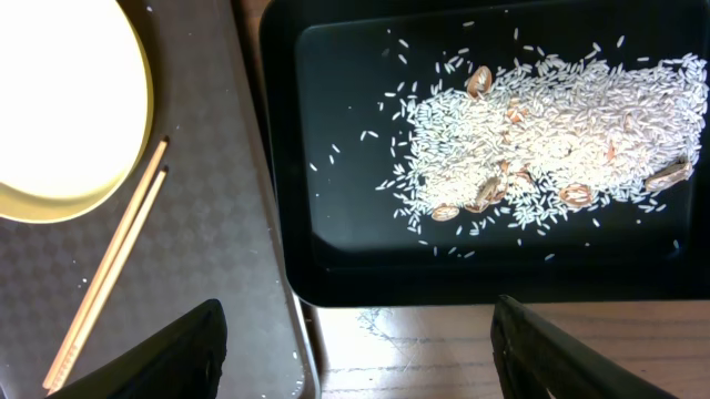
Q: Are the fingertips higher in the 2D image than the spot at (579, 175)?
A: No.
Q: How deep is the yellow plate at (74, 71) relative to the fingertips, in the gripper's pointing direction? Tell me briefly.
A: 19.1 centimetres in the pointing direction.
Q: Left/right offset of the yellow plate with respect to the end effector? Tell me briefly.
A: 19.5 centimetres left, more or less.
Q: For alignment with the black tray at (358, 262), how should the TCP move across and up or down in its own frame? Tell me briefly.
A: Shift 0.4 centimetres right and 7.8 centimetres down.
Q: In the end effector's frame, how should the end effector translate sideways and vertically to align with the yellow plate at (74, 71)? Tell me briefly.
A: Go 19.5 centimetres left and 4.8 centimetres up.
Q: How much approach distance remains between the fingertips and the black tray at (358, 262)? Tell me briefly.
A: Roughly 14.4 centimetres.
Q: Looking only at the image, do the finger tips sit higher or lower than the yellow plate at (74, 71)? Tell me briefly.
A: The finger tips are lower in the image.
